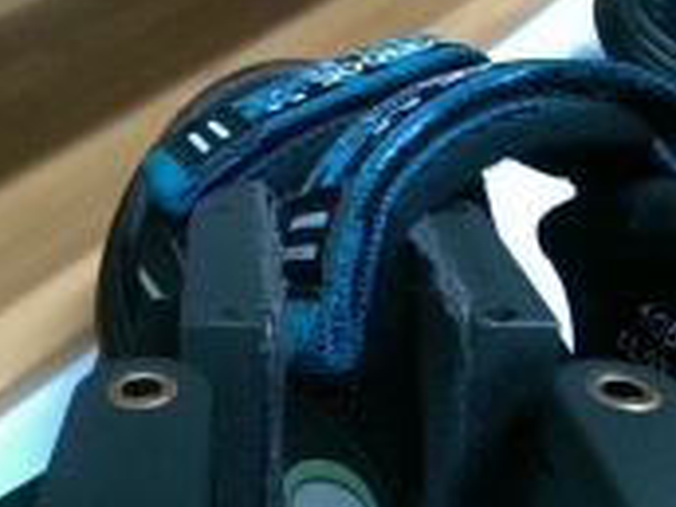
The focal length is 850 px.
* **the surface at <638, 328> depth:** 0.111 meters
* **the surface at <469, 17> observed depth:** 0.331 meters
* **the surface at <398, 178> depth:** 0.096 meters
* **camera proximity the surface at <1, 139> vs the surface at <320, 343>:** the surface at <320, 343>
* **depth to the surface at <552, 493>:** 0.076 meters
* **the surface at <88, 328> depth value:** 0.215 meters
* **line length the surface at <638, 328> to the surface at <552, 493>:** 0.041 meters
